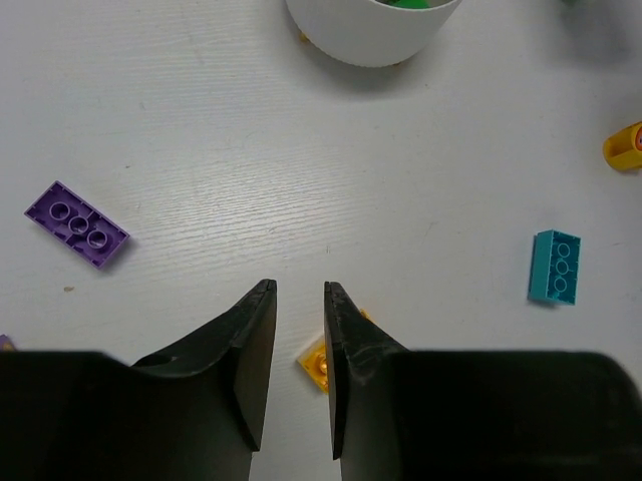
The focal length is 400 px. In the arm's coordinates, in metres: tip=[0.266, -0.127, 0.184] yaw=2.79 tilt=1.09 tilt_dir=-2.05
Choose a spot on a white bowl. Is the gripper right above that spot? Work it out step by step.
White bowl: pixel (359, 32)
Spot straight below the gripper: (256, 305)
Offset right in the image ≈ 0.064 m
Offset up in the image ≈ 0.202 m
Image right, in the arm's axes = (cos(yaw), sin(yaw)) = (cos(2.79), sin(2.79)) = (-0.939, 0.344)
Image up, in the arm's axes = (-sin(yaw), cos(yaw)) = (-0.344, -0.939)
Move = offset right × image right + offset up × image up = 0.064 × (-0.939, 0.344) + 0.202 × (-0.344, -0.939) = (-0.130, -0.168) m
Goal = tip + move = (0.266, -0.127) + (-0.130, -0.168) = (0.136, -0.295) m
Distance to move = √((-0.130)² + (-0.168)²) = 0.212 m
Lined up (within 0.02 m)? 0.212 ≥ 0.02, so no
